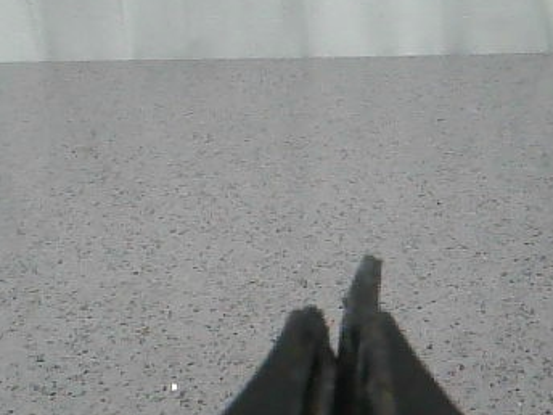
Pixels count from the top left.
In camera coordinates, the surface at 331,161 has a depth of 22.8 in.
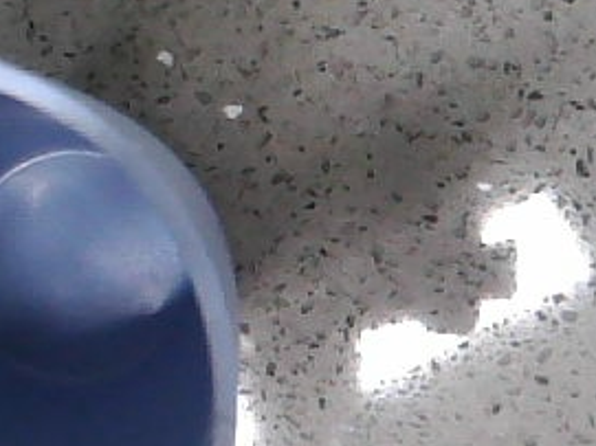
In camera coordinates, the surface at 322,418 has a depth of 9.1 in.
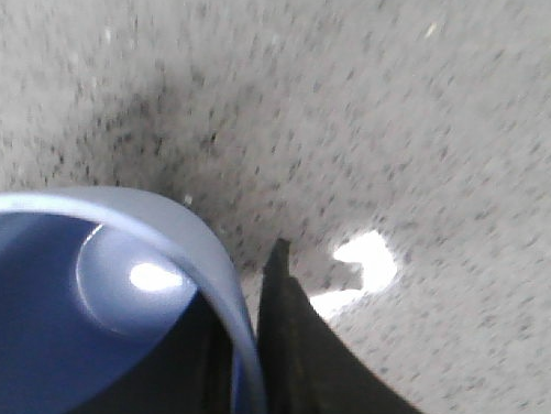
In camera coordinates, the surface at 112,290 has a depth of 7.7 in.
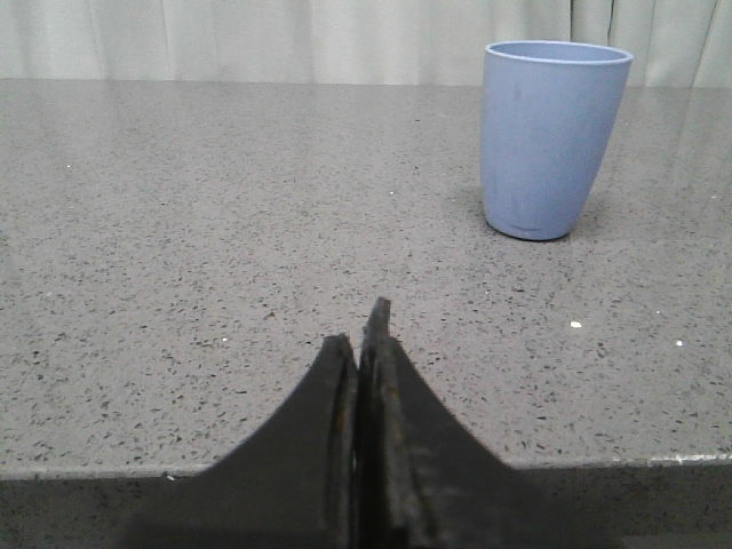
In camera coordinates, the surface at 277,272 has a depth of 11.8 in.
